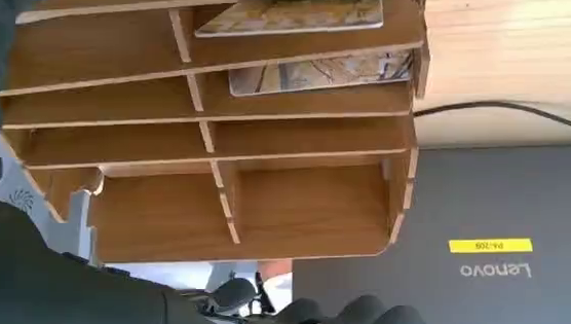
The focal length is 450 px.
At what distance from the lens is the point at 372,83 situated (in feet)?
0.694

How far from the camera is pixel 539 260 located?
0.372 meters

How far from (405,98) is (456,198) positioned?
9.47 inches

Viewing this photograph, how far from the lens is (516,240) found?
0.385m

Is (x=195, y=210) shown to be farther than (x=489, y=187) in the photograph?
No

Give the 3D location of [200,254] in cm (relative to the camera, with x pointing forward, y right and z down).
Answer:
(28.2, -5.4, 5.9)

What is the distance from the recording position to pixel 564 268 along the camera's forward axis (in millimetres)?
366

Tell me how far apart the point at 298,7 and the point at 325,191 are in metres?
0.156

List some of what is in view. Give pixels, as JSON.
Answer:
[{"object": "rack", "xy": [206, 138]}]

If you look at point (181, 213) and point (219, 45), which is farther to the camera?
point (181, 213)

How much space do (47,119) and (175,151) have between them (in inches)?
2.30

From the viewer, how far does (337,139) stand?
0.731 feet

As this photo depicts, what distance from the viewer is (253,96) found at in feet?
0.694

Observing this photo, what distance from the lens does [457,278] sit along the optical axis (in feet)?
1.219

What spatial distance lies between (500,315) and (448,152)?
16.3 cm

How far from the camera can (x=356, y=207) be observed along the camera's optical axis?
28.5 cm

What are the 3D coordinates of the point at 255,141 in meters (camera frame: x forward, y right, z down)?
(0.227, -0.015, -0.010)

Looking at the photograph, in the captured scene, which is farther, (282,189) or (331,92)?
(282,189)
